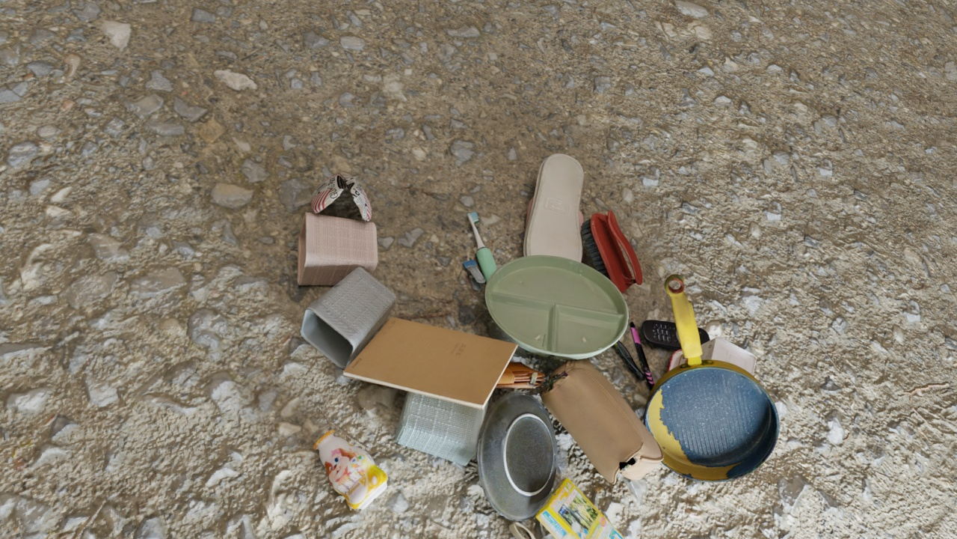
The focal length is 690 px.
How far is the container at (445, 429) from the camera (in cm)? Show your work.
Edge pixels: (399, 420), (478, 438)
Actual size across the line of sight ≈ 11.6 cm
Size in pixels = sqrt((478 - 399)^2 + (438 - 420)^2) = 81 px
Distance = focal length * actual size / size in pixels = 690 * 11.6 / 81 = 98.8 cm
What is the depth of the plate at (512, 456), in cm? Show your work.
Edge pixels: (518, 392), (517, 521)
Actual size across the line of sight ≈ 18.4 cm
Size in pixels = sqrt((518 - 517)^2 + (521 - 392)^2) = 129 px
Distance = focal length * actual size / size in pixels = 690 * 18.4 / 129 = 98.4 cm
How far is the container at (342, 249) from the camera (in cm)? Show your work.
Edge pixels: (298, 249), (377, 249)
Actual size across the line of sight ≈ 12.3 cm
Size in pixels = 377 - 298 = 79 px
Distance = focal length * actual size / size in pixels = 690 * 12.3 / 79 = 107.4 cm
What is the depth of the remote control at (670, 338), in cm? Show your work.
Edge pixels: (640, 327), (708, 341)
Actual size across the line of sight ≈ 12.3 cm
Size in pixels = sqrt((708 - 640)^2 + (341 - 327)^2) = 69 px
Distance = focal length * actual size / size in pixels = 690 * 12.3 / 69 = 123.0 cm
